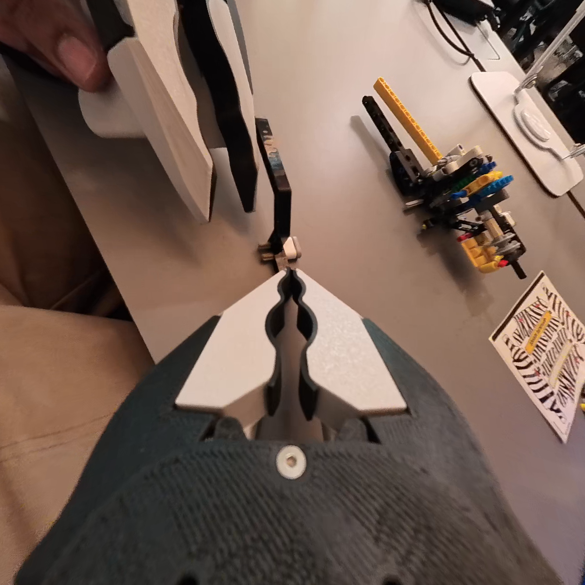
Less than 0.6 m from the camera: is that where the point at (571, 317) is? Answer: yep
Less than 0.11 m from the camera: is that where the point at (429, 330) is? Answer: nope
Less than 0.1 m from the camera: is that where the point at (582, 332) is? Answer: nope
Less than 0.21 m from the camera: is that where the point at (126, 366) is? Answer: yep
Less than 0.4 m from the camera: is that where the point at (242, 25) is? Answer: yep
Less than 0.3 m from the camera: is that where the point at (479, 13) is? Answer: nope
